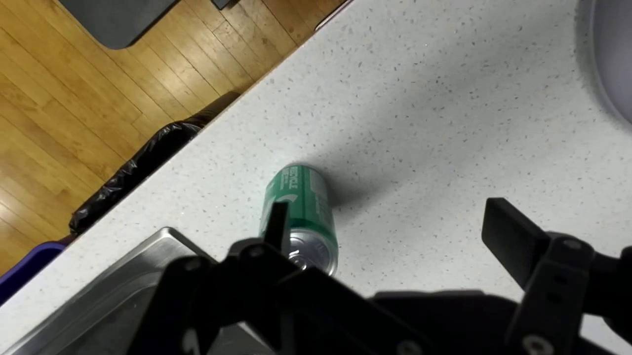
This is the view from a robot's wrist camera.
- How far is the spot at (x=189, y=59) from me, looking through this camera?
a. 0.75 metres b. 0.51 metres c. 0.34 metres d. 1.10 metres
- d
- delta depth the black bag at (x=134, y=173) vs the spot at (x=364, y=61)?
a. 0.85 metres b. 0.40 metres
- b
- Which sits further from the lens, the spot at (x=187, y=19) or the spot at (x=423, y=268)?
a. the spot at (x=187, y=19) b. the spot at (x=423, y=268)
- a
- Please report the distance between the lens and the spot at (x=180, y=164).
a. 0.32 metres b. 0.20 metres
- a
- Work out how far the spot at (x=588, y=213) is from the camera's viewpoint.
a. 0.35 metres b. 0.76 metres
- a
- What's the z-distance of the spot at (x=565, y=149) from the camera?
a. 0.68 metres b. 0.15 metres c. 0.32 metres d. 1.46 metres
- c
